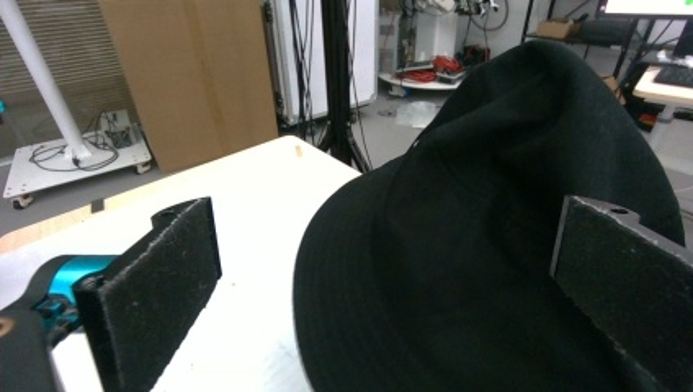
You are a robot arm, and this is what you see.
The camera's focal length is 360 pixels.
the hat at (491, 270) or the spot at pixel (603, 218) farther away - the hat at (491, 270)
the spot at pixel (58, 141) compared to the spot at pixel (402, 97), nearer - the spot at pixel (58, 141)
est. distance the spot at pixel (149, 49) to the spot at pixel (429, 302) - 77 in
